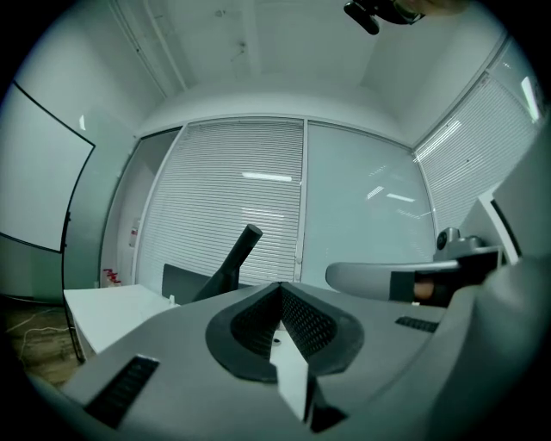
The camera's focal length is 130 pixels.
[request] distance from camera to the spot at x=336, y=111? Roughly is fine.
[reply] about 1008mm
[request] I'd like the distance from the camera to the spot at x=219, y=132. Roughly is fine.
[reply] about 986mm
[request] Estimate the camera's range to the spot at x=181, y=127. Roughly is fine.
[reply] about 1024mm
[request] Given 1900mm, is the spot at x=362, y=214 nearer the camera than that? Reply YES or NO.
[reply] YES
